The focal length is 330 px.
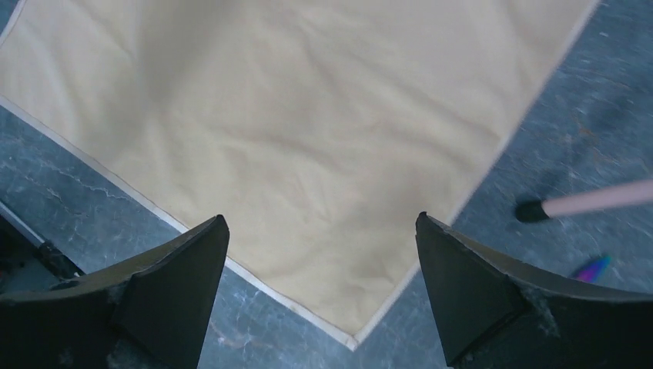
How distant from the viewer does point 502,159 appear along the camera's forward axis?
0.297 meters

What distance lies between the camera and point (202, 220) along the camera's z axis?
32.7cm

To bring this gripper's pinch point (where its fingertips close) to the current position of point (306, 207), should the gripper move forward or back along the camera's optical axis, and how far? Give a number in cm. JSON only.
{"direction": "forward", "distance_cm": 16.6}

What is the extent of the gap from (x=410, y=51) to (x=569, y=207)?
0.186m

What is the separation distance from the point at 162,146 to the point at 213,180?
0.064 m

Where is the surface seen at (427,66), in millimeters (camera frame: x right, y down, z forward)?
(95, -110, 305)

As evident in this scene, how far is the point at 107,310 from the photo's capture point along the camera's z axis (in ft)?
0.221

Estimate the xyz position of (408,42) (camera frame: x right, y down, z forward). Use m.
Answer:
(0.078, -0.133, 0.307)

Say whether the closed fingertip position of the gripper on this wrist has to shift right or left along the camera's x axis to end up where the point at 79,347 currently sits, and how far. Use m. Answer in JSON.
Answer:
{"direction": "left", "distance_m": 0.044}

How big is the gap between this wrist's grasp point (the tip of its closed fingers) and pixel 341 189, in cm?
16.4

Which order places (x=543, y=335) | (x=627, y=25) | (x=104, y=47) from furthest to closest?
(x=104, y=47) > (x=627, y=25) > (x=543, y=335)

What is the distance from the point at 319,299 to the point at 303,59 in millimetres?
229

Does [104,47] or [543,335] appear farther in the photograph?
[104,47]

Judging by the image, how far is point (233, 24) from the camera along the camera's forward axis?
32.5 centimetres

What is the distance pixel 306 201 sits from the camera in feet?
1.036

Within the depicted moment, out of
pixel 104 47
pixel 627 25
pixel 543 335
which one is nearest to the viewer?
pixel 543 335

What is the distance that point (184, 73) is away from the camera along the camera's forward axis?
0.330 meters

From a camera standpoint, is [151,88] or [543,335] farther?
[151,88]

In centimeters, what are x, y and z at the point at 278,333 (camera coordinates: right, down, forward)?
(-4.4, 14.2, 31.8)

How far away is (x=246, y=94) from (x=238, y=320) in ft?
0.720

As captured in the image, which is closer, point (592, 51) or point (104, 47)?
point (592, 51)

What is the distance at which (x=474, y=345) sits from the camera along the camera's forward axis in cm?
9.3

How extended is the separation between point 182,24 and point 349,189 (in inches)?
9.23

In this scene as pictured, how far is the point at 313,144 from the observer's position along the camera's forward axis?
12.42 inches

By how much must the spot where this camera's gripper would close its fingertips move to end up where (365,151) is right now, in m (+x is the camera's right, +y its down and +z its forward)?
(0.039, -0.048, 0.161)

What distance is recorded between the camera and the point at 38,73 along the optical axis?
0.347m

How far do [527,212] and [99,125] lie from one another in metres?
0.416
